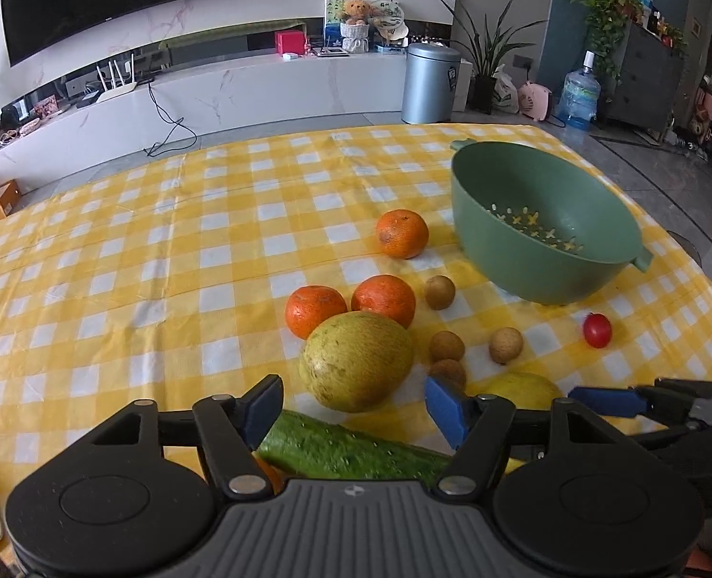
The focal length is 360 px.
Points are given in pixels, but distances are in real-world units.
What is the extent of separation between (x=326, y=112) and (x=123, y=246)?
4.914 ft

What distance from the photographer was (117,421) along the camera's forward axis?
0.245 feet

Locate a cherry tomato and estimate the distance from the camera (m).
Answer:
(597, 329), 0.251 m

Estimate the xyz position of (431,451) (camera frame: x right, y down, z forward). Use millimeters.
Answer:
(41, 88, 177)

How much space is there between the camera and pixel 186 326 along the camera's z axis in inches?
10.26

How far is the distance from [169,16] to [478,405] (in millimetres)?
1918

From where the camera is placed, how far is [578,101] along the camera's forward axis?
1.806 metres

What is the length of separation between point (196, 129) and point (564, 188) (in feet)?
5.159

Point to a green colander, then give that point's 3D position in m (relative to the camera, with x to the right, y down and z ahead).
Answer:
(544, 226), at (0.218, -0.074, 0.369)

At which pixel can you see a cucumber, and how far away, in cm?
(347, 450), 17.1 cm

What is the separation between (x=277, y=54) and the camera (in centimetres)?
144.3

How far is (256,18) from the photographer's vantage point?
1318 mm

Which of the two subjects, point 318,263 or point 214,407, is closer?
point 214,407

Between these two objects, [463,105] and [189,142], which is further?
[463,105]

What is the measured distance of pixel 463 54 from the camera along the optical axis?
1720mm

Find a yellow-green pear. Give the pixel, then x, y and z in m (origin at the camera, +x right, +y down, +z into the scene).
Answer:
[355,360], at (0.000, 0.038, 0.187)

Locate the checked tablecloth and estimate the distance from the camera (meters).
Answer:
[161,264], 0.307 meters

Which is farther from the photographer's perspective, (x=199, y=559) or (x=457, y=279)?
(x=457, y=279)

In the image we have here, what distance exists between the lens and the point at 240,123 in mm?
1474

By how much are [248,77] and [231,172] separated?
4.087ft

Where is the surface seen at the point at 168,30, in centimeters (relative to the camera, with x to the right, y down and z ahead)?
(-88.8, -124.1, 119.4)

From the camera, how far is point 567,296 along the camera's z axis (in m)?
0.256
